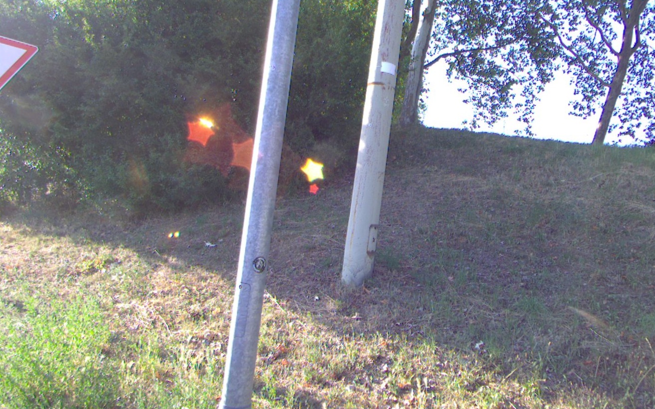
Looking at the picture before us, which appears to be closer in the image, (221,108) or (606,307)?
(606,307)

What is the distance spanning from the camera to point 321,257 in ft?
20.9

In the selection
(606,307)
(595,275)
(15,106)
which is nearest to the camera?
(606,307)

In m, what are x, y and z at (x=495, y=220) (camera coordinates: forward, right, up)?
(7.62, 2.69, -0.25)

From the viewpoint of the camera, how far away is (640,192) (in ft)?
27.2

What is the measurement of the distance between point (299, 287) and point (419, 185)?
467 centimetres

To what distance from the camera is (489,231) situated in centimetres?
713

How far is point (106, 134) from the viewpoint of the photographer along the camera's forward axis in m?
9.78

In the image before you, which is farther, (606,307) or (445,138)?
(445,138)

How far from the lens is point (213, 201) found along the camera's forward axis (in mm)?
9564

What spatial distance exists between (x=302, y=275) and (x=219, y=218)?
10.1ft

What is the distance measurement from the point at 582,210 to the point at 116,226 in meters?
7.90

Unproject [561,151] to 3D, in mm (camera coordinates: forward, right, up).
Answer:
(10772, 5343, 1188)

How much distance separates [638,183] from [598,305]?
16.4 feet

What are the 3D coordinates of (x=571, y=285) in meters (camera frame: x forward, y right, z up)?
(5.45, 2.87, -0.91)

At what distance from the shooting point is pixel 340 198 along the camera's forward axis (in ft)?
30.9

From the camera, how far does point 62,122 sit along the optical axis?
9.68m

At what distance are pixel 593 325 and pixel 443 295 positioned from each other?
5.03 ft

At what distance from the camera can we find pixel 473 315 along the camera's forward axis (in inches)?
191

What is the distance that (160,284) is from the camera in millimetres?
6371

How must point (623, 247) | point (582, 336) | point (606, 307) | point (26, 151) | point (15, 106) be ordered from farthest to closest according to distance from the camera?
point (26, 151), point (15, 106), point (623, 247), point (606, 307), point (582, 336)

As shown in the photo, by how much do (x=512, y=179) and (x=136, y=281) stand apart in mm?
6997

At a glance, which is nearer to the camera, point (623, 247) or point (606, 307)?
point (606, 307)
